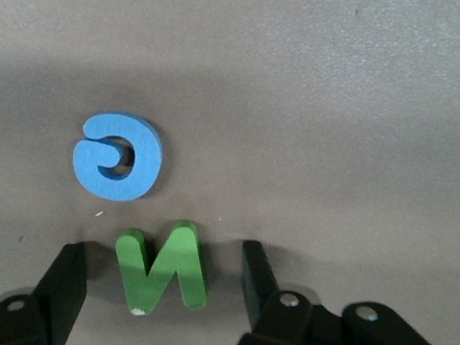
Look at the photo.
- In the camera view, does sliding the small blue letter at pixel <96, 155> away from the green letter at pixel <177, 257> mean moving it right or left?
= left
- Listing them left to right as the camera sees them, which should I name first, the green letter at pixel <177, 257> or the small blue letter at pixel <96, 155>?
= the small blue letter
